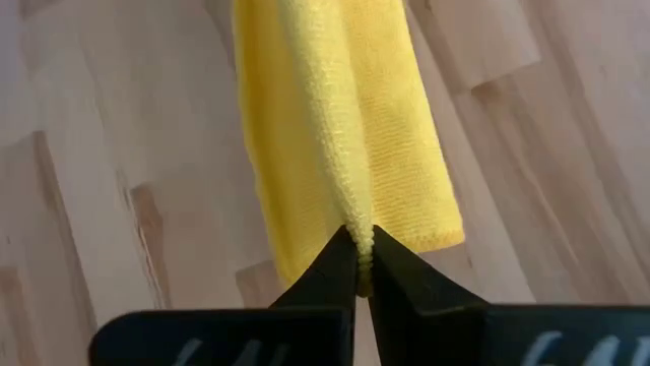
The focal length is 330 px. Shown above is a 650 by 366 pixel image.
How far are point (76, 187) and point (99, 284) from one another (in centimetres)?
5.7

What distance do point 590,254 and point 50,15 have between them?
0.314 meters

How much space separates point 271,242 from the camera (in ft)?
0.530

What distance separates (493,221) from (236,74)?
0.476ft

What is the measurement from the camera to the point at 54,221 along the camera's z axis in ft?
0.621

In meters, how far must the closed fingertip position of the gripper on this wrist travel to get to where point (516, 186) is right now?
0.084

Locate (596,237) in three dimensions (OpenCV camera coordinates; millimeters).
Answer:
(114, 23, 141)

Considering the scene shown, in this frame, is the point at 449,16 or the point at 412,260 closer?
the point at 412,260

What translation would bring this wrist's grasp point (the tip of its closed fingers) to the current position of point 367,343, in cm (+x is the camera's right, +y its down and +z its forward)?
(0.7, 5.7, 4.7)

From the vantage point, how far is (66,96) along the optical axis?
192 millimetres

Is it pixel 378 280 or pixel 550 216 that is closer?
pixel 378 280

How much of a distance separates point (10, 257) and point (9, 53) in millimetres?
123

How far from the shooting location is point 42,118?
7.63 inches

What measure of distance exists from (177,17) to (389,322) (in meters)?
0.190

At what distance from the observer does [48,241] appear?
0.622ft

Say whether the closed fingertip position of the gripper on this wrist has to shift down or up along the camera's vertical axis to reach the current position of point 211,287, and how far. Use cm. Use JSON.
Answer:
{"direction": "down", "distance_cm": 3.5}

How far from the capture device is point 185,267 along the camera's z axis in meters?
0.173

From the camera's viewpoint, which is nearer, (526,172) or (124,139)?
(526,172)

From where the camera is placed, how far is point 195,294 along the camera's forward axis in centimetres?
17.2

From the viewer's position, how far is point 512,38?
150 mm

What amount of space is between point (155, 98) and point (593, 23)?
0.217 m

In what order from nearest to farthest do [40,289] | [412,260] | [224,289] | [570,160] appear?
[412,260], [570,160], [224,289], [40,289]

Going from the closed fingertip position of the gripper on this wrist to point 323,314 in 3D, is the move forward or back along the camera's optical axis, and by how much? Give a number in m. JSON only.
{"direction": "back", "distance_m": 0.074}

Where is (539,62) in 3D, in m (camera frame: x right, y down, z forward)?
(0.094, -0.055, 0.147)

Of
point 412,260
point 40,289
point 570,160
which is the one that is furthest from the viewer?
point 40,289

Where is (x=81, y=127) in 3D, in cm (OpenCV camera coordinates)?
(-14.4, -3.3, 18.9)

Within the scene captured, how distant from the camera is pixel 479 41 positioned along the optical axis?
0.152 m
